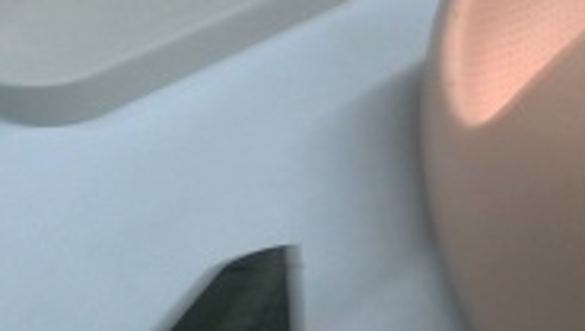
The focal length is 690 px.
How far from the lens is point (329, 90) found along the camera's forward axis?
0.612ft

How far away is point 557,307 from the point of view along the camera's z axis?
7.7 centimetres

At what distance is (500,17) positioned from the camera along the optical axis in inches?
4.94

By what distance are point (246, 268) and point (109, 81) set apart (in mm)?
99

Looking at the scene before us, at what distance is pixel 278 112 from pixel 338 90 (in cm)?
1.8

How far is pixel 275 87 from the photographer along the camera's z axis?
0.19 meters

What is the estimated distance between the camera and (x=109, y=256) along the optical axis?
15.2cm

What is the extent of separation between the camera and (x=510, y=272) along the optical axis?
0.282 ft

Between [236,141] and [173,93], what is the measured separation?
2.3cm

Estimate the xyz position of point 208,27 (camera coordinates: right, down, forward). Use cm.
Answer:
(-2.0, -3.5, 18.8)

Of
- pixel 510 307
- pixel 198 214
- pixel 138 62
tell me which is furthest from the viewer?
pixel 138 62

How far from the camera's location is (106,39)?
185 mm

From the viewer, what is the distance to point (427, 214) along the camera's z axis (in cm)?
15.7

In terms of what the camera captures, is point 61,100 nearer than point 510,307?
No

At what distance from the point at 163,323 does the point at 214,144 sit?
49 millimetres

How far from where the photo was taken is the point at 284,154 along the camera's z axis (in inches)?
6.73

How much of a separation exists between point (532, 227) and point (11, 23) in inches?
5.87

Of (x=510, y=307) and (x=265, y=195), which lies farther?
(x=265, y=195)

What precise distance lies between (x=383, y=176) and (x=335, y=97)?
0.03m

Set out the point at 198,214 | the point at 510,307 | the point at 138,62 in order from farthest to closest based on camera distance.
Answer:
the point at 138,62 → the point at 198,214 → the point at 510,307

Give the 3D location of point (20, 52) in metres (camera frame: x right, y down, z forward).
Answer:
(-0.062, -0.025, 0.181)

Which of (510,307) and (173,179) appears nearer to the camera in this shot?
(510,307)

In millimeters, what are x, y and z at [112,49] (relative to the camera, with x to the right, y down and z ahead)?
(-41, -27, 181)
